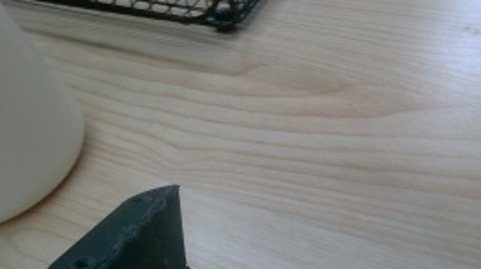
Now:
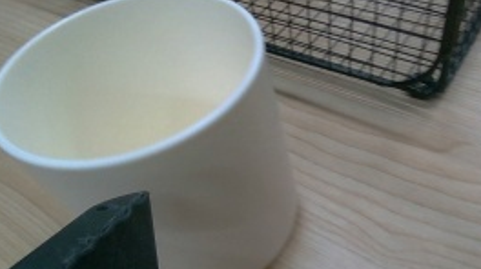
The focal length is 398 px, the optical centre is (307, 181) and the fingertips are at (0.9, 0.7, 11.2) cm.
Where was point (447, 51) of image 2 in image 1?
out of view
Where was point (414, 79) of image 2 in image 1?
[206, 13]
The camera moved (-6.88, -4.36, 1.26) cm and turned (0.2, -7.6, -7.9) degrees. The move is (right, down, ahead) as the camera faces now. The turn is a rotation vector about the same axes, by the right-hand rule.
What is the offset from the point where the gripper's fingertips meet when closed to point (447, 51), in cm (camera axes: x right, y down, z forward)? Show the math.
Match in image 1: out of view, so can't triangulate
Depth: about 19.0 cm
Right of the camera = (x - centre x) * depth / focal length = (447 - 307) * 19.0 / 398 = 6.7 cm
Down from the camera = (y - centre y) * depth / focal length = (51 - 181) * 19.0 / 398 = -6.2 cm
From the fingertips = (right, down, depth) - fingertips = (6.7, -6.2, 19.0) - (0.9, 0.7, 11.2) = (5.8, -6.9, 7.8) cm
Between the fingers? no
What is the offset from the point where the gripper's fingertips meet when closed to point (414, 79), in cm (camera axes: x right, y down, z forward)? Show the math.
Match in image 1: (206, 13)
Lens distortion: small
Without the rotation = (206, 13) rotated by (-0.2, 7.6, 7.9) degrees = (284, 10)
Shift in x = 284 - 414 = -130 px
Pixels from centre = 284 - 307 = -23 px
Depth = (focal length * move right - pixels from centre * move ahead) / shift = (398 * (-6.88) - (-23) * 1.26) / (-130) = (-2738.24 - (-28.98)) / (-130) = -2709.26 / (-130) = 20.8 cm
Right of the camera = (x - centre x) * depth / focal length = (414 - 307) * 20.8 / 398 = 5.6 cm
Down from the camera = (y - centre y) * depth / focal length = (79 - 181) * 20.8 / 398 = -5.3 cm
From the fingertips = (right, down, depth) - fingertips = (5.6, -5.3, 20.8) - (0.9, 0.7, 11.2) = (4.7, -6.0, 9.6) cm
Between the fingers? no
